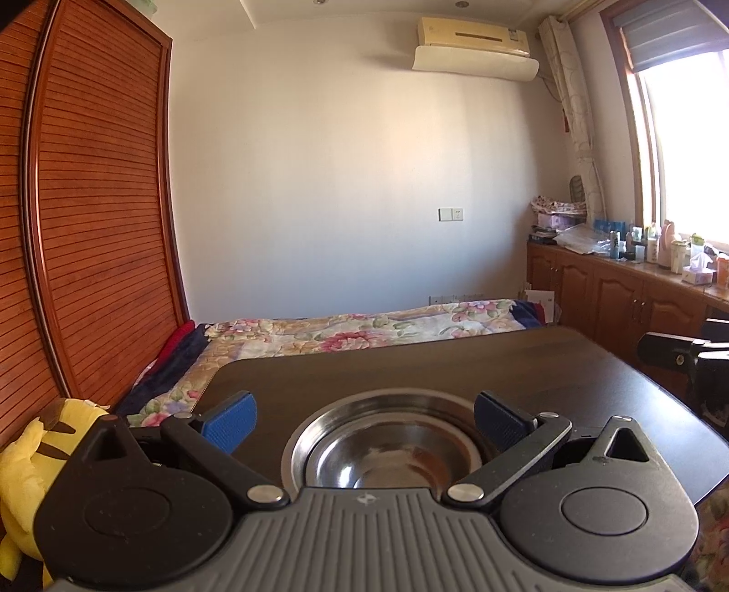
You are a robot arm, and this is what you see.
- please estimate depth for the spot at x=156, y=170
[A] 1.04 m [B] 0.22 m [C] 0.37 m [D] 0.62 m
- A
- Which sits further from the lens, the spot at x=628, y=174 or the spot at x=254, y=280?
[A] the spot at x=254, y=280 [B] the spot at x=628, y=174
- A
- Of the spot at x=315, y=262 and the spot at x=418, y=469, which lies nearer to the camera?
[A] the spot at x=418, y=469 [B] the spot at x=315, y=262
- A
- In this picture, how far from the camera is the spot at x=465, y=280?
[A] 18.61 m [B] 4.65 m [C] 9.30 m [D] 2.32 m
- D
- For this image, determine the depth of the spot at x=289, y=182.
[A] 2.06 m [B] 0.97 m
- A
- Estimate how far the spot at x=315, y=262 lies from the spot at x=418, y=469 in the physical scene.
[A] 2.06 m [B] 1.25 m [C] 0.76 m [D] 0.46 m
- A
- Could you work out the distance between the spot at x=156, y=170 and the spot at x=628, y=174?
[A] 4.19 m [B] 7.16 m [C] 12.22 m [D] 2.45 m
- D
